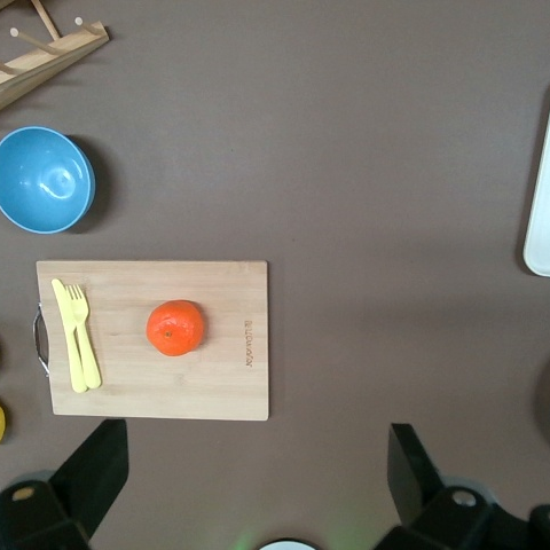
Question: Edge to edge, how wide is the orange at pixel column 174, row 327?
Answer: 7.5 centimetres, roughly.

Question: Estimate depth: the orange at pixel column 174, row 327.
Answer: It's 58.2 centimetres away.

